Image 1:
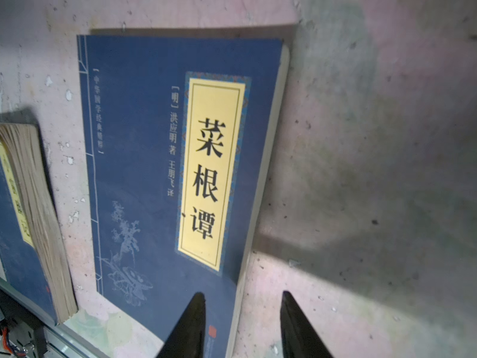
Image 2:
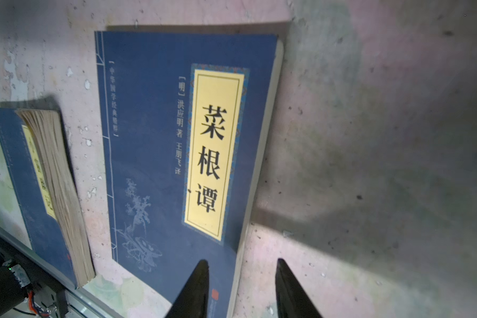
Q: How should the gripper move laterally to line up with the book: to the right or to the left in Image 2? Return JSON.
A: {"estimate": "left"}
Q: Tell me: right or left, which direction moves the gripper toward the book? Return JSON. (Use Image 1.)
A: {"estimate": "left"}
